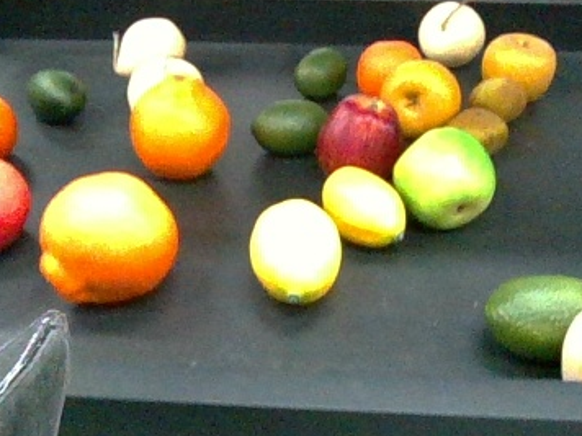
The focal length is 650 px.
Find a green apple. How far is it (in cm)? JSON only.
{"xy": [443, 177], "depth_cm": 55.6}
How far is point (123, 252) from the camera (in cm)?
45.7
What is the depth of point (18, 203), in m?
0.537
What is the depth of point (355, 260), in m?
0.542
